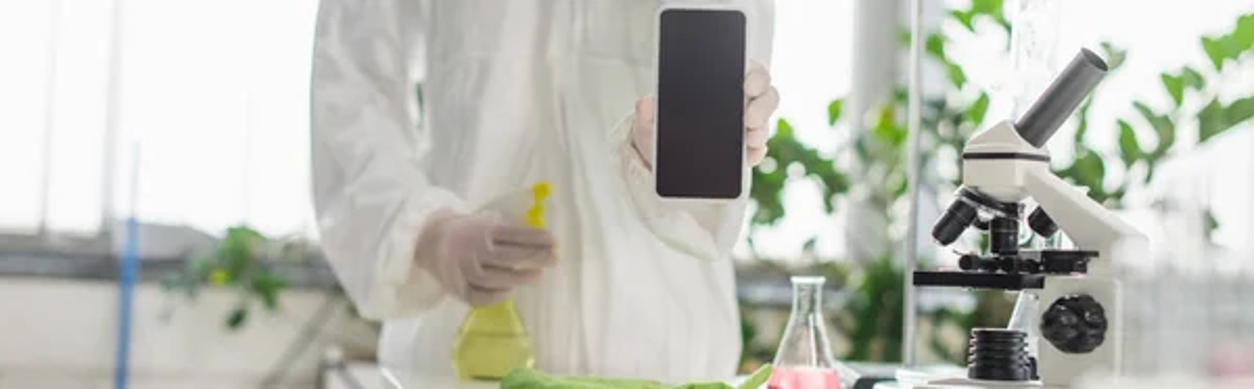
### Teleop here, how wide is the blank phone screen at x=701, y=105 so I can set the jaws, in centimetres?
8 cm.

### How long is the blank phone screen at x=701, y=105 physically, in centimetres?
17 cm.

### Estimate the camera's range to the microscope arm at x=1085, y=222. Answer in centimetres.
193 cm.

